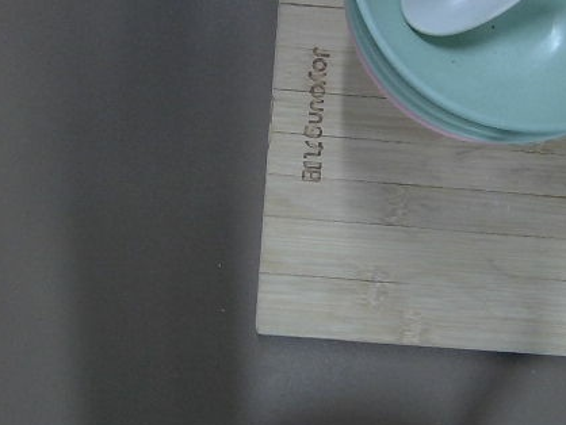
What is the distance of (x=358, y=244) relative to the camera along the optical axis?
0.330 metres

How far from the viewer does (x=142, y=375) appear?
361 mm

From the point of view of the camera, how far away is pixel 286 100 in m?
0.326

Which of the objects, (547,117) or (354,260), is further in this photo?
(354,260)

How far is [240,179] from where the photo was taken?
1.130ft

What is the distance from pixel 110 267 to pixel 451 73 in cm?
21.2

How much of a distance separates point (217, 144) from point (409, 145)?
0.341ft

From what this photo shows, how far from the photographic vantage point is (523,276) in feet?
1.066

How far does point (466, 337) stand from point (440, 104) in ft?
0.528

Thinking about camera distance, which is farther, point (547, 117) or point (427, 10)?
point (427, 10)

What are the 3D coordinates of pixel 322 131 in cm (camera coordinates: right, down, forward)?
(2.1, -4.2, 32.5)

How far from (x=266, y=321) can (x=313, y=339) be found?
0.099ft

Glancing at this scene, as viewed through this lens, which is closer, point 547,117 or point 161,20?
point 547,117

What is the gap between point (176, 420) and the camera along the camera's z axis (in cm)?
36.2

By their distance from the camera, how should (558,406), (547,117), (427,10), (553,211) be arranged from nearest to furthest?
(547,117) → (427,10) → (553,211) → (558,406)

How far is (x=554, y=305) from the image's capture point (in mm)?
325

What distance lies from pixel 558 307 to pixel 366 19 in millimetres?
200

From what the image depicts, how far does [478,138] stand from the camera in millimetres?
246

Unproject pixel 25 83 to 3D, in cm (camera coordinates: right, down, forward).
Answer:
(-14.0, -7.1, 35.0)

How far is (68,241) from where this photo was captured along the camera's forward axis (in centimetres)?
35.7

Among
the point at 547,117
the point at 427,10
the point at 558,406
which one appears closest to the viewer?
the point at 547,117

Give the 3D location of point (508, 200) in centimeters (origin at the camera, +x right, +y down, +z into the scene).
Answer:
(11.8, -0.6, 32.1)

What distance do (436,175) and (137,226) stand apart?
16.5 cm
